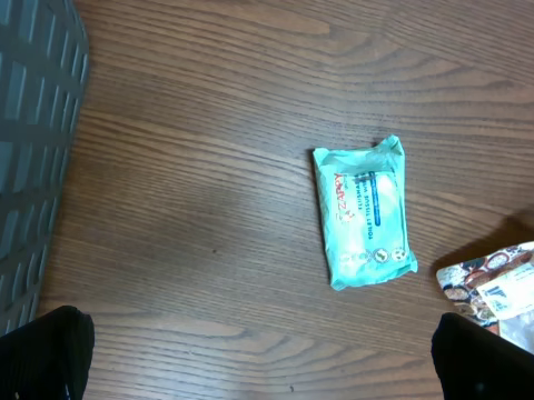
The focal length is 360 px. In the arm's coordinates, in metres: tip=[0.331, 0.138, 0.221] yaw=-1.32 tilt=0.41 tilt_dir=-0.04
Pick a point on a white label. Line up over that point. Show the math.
White label: at (516, 293)
Going straight down, the gripper lands at: (228, 222)
Gap right in the image: about 0.248 m
Gap up in the image: about -0.060 m
Image right, in the arm's axes = (cos(yaw), sin(yaw)) = (cos(-1.32), sin(-1.32)) = (0.248, -0.969)
Image up, in the arm's axes = (-sin(yaw), cos(yaw)) = (0.969, 0.248)
Move = gap right * image right + gap up * image up = 0.248 * (0.248, -0.969) + (-0.060) * (0.969, 0.248) = (0.003, -0.255) m
Goal = tip + move = (0.331, 0.138) + (0.003, -0.255) = (0.334, -0.117) m
Distance to move = sqrt(0.003^2 + (-0.255)^2) = 0.255 m
Lined up already (within 0.02 m)? 0.255 >= 0.02, so no
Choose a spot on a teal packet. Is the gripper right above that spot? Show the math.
Teal packet: at (361, 173)
Going straight down, the gripper lands at: (228, 222)
Gap right in the image: about 0.112 m
Gap up in the image: about 0.043 m
Image right, in the arm's axes = (cos(yaw), sin(yaw)) = (cos(-1.32), sin(-1.32)) = (0.248, -0.969)
Image up, in the arm's axes = (-sin(yaw), cos(yaw)) = (0.969, 0.248)
Move = gap right * image right + gap up * image up = 0.112 * (0.248, -0.969) + 0.043 * (0.969, 0.248) = (0.069, -0.098) m
Goal = tip + move = (0.331, 0.138) + (0.069, -0.098) = (0.400, 0.040) m
Distance to move = sqrt(0.069^2 + (-0.098)^2) = 0.120 m
Lined up (within 0.02 m)? 0.120 >= 0.02, so no
